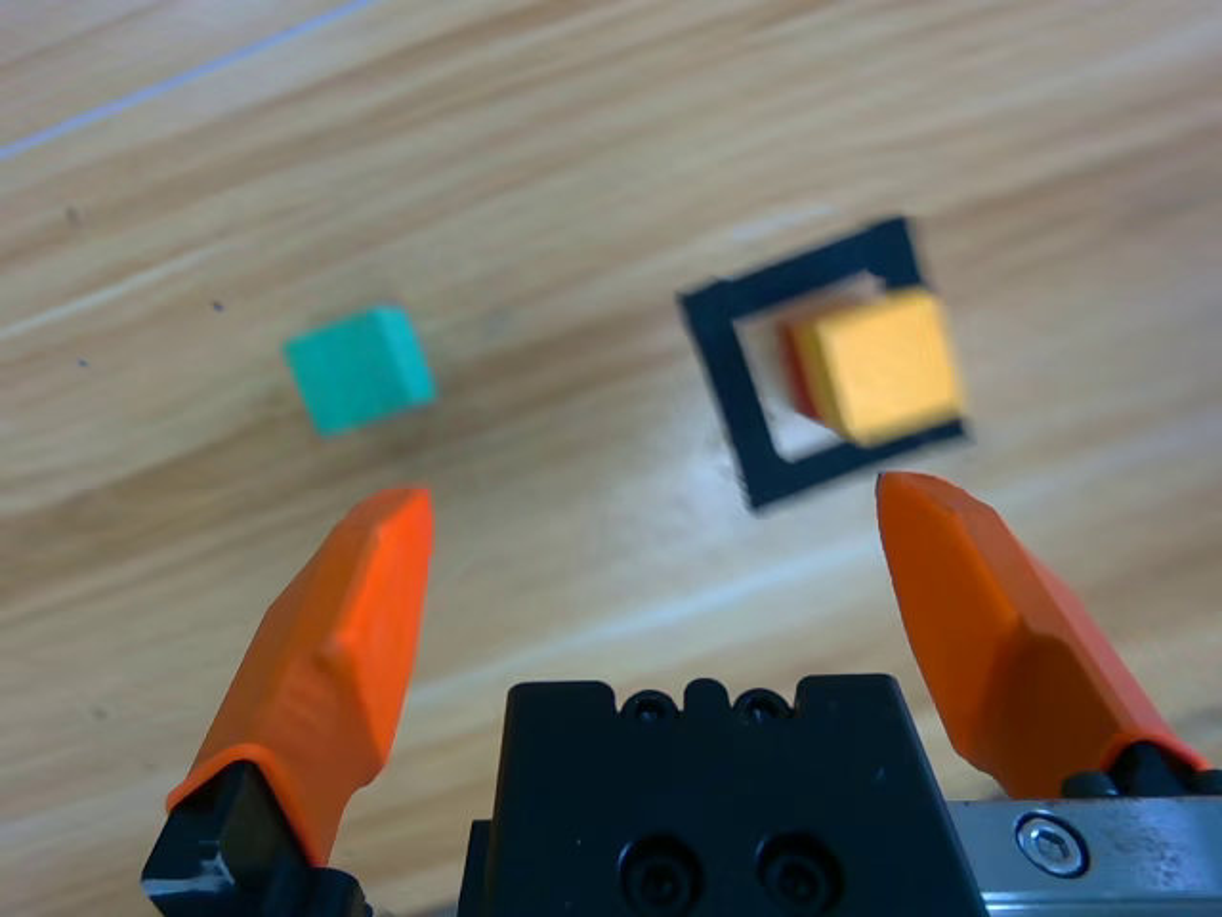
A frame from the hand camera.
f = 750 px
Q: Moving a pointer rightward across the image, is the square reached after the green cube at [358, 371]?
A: yes
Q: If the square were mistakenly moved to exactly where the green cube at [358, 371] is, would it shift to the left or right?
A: left
